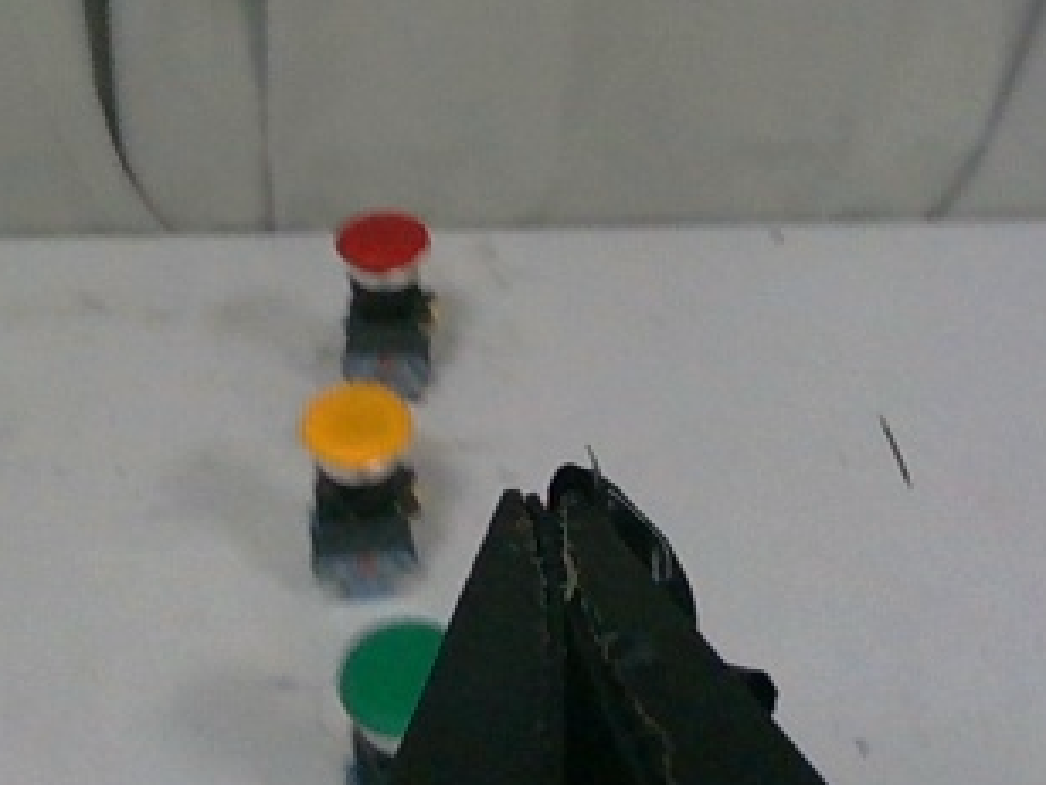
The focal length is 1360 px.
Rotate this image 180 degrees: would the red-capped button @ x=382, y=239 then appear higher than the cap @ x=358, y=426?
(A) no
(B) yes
(A)
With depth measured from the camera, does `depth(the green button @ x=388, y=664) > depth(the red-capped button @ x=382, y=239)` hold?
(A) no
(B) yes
(A)
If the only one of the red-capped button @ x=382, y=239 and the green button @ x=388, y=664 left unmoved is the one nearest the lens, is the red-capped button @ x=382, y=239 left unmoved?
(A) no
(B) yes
(A)
